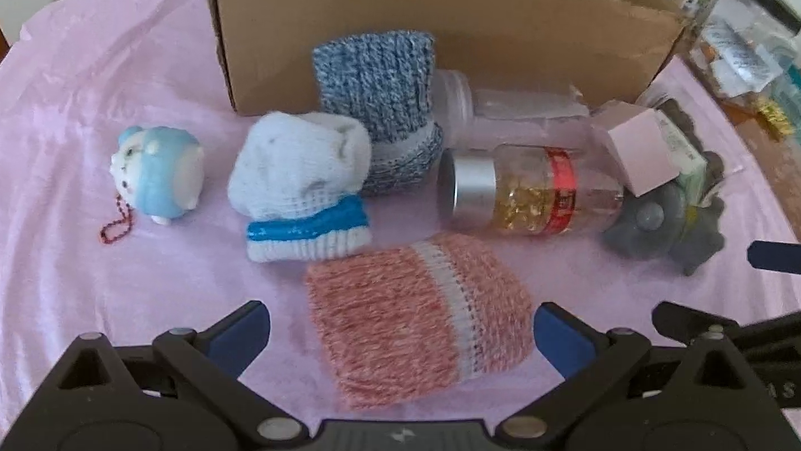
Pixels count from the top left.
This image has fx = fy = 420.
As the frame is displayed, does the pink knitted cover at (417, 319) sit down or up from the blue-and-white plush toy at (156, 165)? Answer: down
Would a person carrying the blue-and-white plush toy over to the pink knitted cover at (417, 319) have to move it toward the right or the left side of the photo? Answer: right
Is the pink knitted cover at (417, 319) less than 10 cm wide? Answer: Yep.
